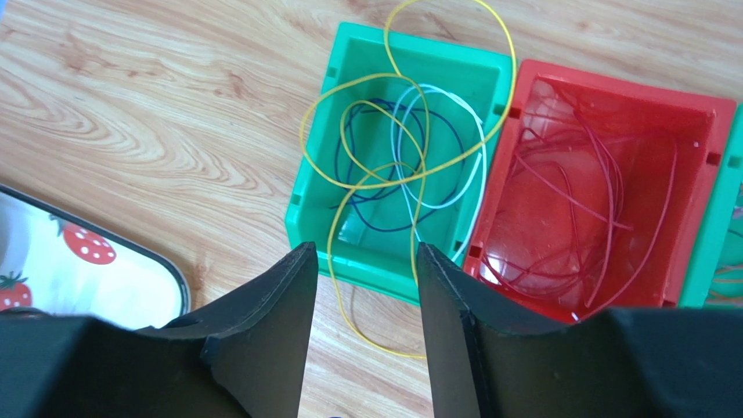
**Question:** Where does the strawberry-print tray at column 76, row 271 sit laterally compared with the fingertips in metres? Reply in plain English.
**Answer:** 0.291 metres left to line up with the strawberry-print tray at column 76, row 271.

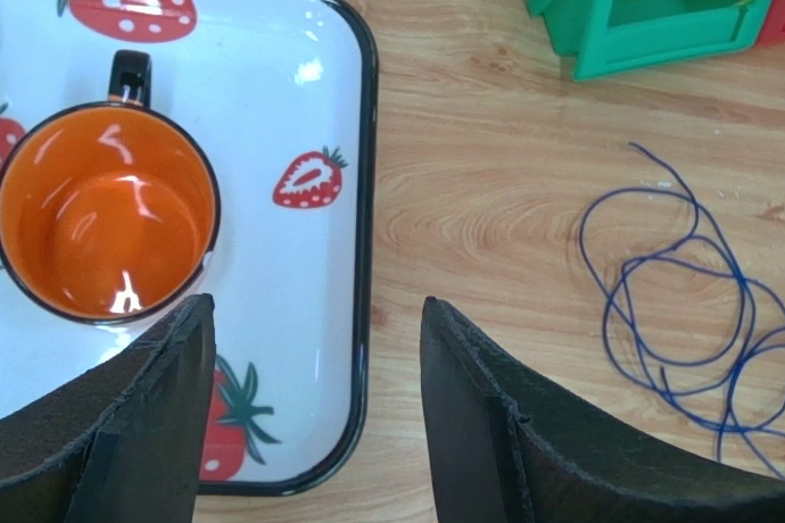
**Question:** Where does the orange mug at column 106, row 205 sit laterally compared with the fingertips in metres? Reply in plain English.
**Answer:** 0.106 metres left to line up with the orange mug at column 106, row 205.

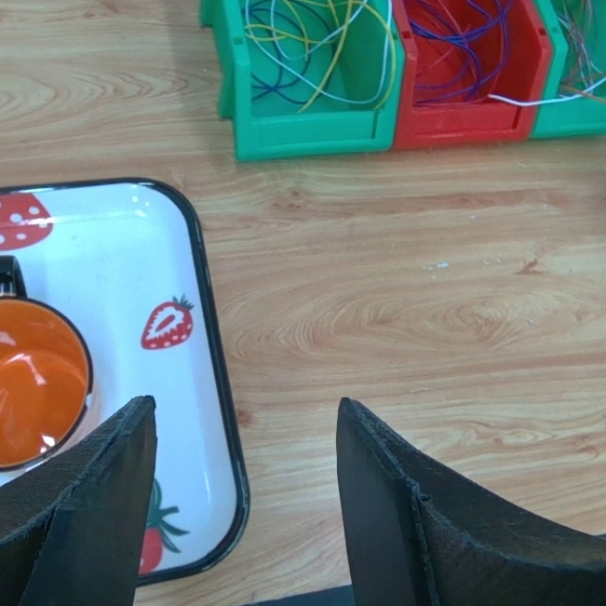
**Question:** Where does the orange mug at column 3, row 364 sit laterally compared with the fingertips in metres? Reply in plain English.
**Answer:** 0.151 metres left to line up with the orange mug at column 3, row 364.

